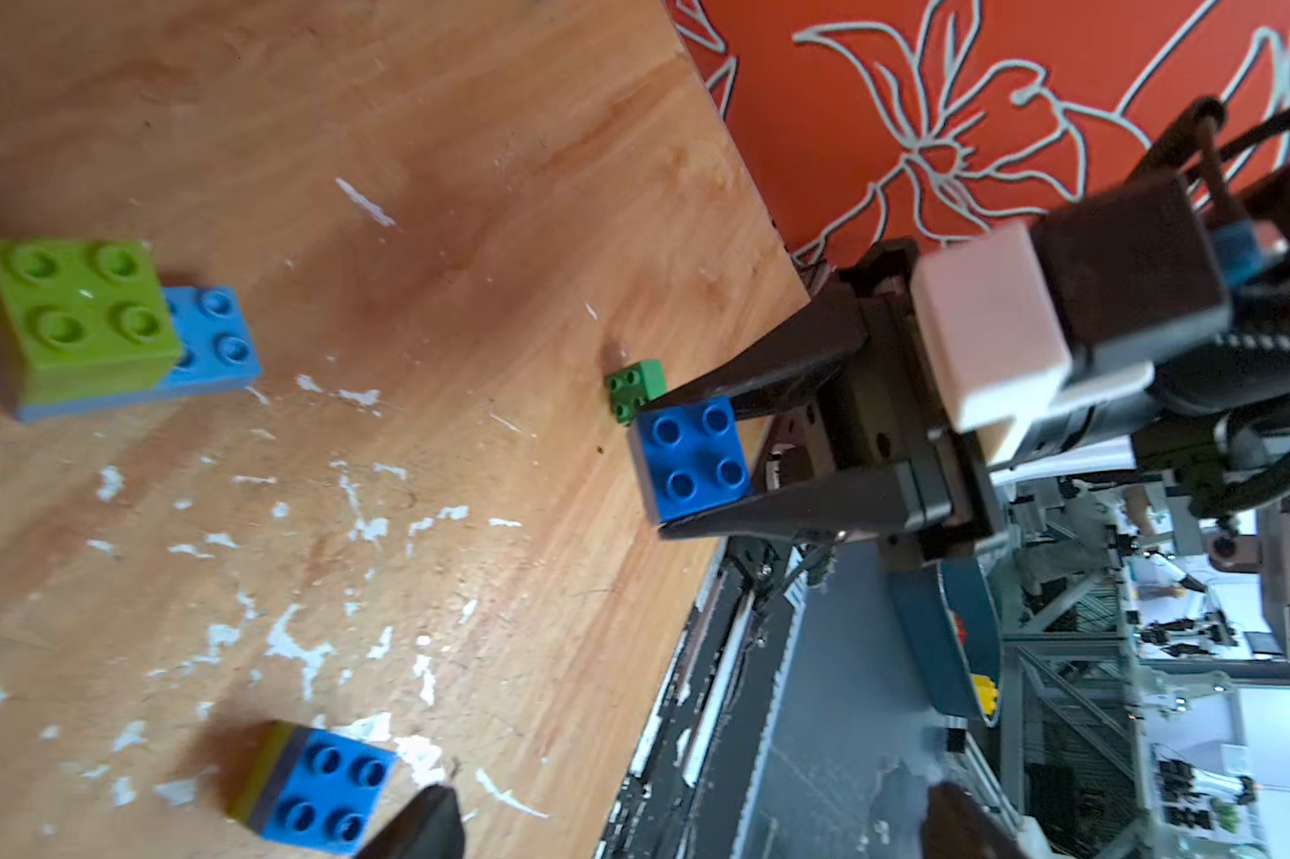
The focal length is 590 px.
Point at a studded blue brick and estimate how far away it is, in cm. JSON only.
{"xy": [687, 444], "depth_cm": 19.7}
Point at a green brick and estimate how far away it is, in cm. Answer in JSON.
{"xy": [81, 324], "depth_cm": 15.7}
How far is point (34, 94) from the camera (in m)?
0.199
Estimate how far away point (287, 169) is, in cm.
25.6
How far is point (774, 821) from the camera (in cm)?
45.4
